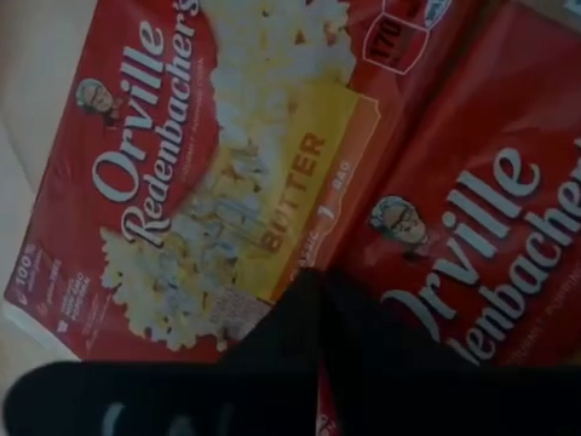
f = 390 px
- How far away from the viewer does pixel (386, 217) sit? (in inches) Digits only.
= 3.7
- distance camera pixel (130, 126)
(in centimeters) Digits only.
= 11.5
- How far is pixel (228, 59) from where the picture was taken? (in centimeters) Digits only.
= 10.3
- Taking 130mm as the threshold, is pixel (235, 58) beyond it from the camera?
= No.
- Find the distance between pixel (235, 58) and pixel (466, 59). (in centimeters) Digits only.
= 5.6
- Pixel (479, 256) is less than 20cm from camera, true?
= Yes.
